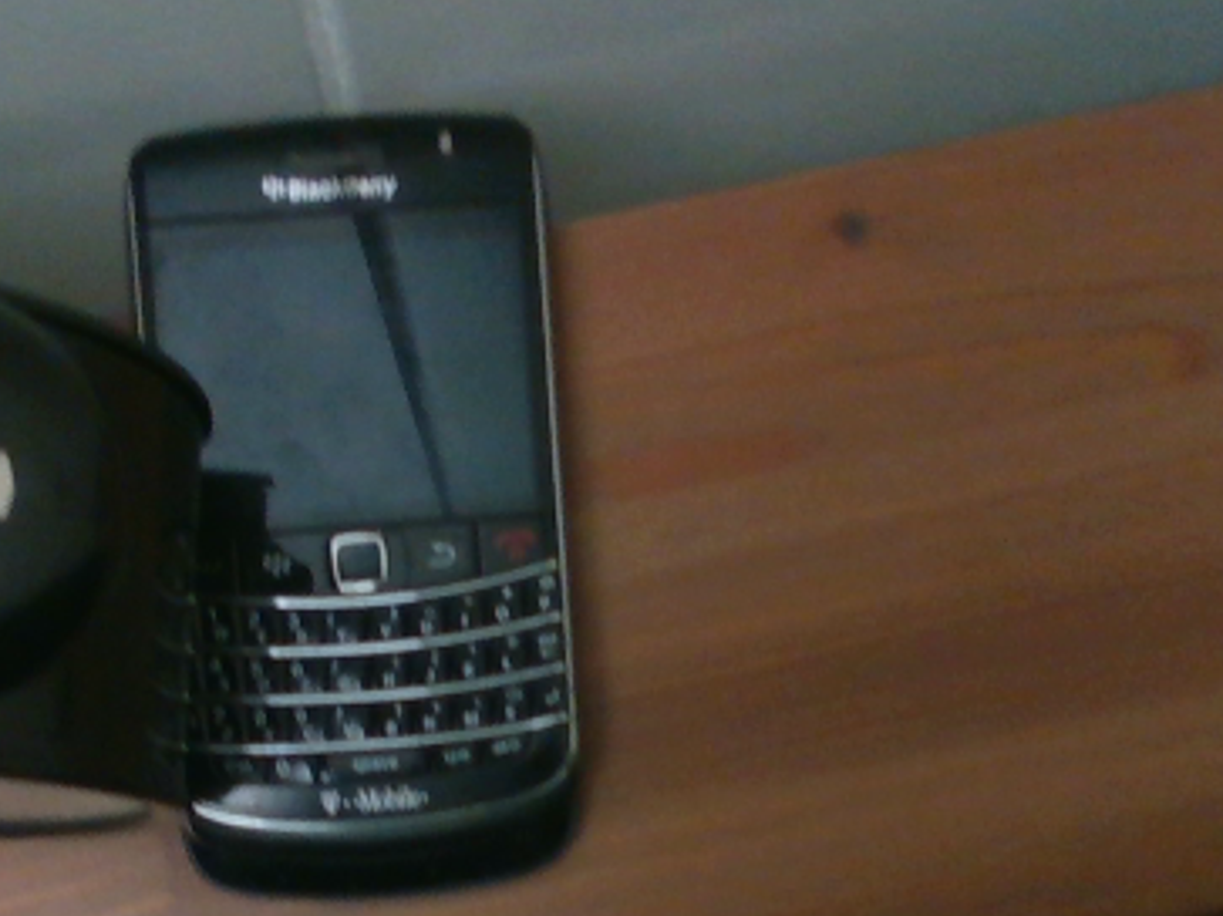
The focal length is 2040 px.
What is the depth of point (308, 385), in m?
0.290
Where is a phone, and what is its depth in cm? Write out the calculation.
Position in the image: (338, 271)
Edge pixels: (329, 118), (380, 884)
Apparent size = sqrt((380 - 329)^2 + (884 - 118)^2) = 768 px
True size: about 10.9 cm
Depth = focal length * true size / apparent size = 2040 * 10.9 / 768 = 29.0 cm
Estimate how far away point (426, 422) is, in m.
0.290
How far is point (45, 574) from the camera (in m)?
0.197
